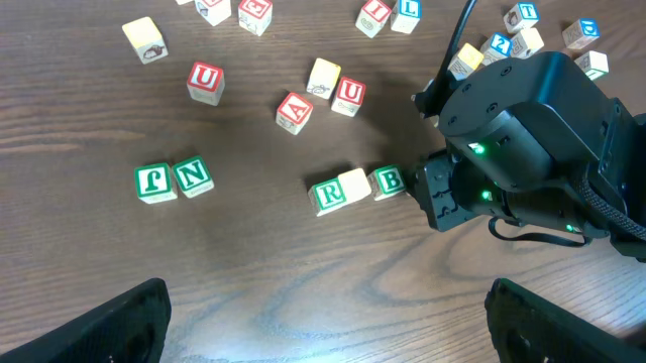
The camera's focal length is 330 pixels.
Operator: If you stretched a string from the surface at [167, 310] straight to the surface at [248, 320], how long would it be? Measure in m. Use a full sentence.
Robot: The straight-line distance between the surface at [167, 310] and the surface at [248, 320] is 0.249m.
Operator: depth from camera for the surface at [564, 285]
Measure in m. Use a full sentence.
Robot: The scene depth at the surface at [564, 285] is 0.407m.
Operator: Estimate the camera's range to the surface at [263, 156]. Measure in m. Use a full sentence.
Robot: The surface at [263, 156] is at a depth of 0.368m.
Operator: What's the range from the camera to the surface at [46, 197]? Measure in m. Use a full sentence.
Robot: The distance between the lens and the surface at [46, 197] is 0.312m.
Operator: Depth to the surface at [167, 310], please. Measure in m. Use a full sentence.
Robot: Relative to the camera, the surface at [167, 310] sits at a depth of 0.096m.
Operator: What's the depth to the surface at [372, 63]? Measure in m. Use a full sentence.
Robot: In camera coordinates, the surface at [372, 63] has a depth of 0.430m.
